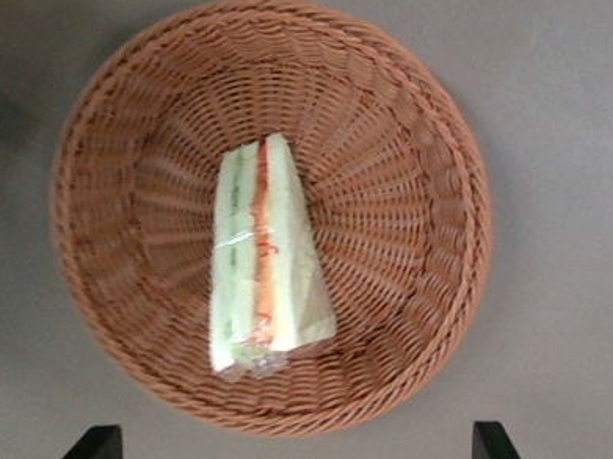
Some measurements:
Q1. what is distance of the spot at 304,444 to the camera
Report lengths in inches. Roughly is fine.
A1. 19

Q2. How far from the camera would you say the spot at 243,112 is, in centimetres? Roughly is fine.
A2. 42

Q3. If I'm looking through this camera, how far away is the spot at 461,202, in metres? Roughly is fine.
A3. 0.37

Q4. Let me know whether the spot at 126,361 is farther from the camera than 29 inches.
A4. No.

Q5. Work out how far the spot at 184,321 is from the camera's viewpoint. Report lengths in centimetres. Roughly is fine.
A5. 47

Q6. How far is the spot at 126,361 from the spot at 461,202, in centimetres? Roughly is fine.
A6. 25

